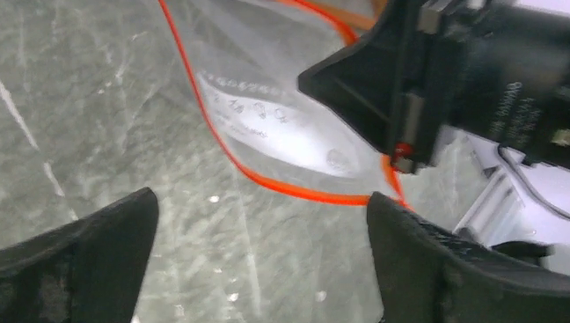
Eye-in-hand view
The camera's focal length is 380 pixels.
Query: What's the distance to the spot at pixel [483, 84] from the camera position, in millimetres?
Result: 149 millimetres
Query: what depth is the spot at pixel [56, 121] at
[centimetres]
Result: 31.2 centimetres
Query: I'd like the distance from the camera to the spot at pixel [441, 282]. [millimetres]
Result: 81 millimetres
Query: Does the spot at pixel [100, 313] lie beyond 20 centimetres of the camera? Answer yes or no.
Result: no
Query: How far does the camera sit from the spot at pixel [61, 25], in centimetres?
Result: 33.4 centimetres
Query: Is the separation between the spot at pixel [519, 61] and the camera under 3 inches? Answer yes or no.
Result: no
